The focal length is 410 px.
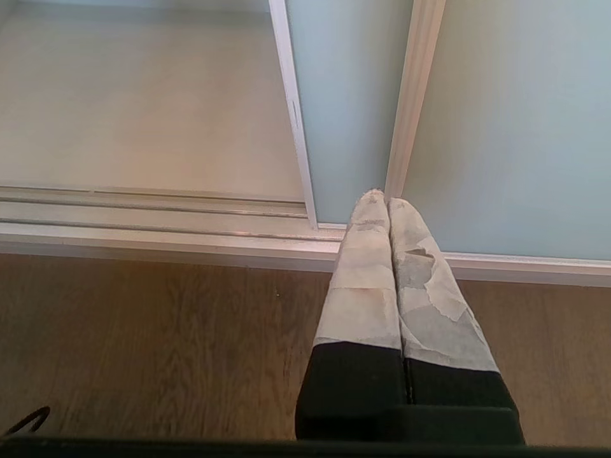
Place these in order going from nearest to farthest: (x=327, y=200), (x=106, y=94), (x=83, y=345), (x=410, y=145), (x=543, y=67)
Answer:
(x=543, y=67), (x=410, y=145), (x=327, y=200), (x=83, y=345), (x=106, y=94)

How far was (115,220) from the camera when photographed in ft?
2.41

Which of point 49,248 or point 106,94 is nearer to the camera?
point 49,248

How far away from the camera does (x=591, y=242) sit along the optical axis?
57.0 cm

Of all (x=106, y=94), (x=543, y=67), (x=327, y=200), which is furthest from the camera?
(x=106, y=94)

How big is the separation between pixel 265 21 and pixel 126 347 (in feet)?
2.30

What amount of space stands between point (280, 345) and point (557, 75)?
0.55 meters

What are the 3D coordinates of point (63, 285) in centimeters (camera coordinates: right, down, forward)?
(-42.2, 10.1, 76.6)

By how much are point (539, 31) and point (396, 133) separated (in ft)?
0.52

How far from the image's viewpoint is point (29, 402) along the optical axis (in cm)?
68.3

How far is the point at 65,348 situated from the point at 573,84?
2.631ft

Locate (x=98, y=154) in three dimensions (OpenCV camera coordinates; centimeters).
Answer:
(-37.7, -13.6, 79.5)

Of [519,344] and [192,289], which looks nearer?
[519,344]

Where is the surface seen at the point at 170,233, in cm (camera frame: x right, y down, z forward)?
(-22.5, 0.7, 71.7)

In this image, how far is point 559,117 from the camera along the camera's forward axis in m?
0.37

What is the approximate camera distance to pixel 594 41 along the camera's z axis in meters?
0.30

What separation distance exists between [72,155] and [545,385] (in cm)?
91.4

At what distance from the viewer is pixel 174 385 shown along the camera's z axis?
2.213 feet

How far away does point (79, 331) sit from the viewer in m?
0.73

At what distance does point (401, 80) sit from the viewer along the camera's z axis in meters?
0.40

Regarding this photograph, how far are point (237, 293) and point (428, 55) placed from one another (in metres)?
0.53

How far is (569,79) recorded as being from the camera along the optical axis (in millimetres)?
329

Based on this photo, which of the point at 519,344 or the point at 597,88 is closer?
the point at 597,88
